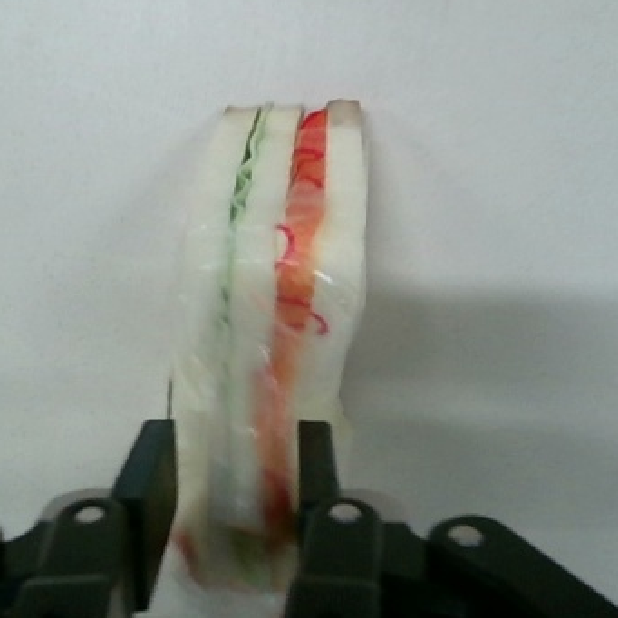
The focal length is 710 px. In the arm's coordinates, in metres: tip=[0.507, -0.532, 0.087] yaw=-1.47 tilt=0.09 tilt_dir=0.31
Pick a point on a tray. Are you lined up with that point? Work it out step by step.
Tray: at (602, 359)
Spot straight below the gripper: (239, 457)
Offset right in the image ~ 0.120 m
Offset up in the image ~ 0.001 m
Image right, in the arm's axes = (cos(yaw), sin(yaw)) = (cos(-1.47), sin(-1.47)) = (0.101, -0.995)
Image up, in the arm's axes = (-sin(yaw), cos(yaw)) = (0.995, 0.101)
Move = offset right * image right + offset up * image up = 0.120 * (0.101, -0.995) + 0.001 * (0.995, 0.101) = (0.013, -0.119) m
Goal = tip + move = (0.507, -0.532) + (0.013, -0.119) = (0.520, -0.651) m
Distance to move = sqrt(0.013**2 + (-0.119)**2) = 0.120 m
Lined up (within 0.02 m)? 0.120 >= 0.02, so no
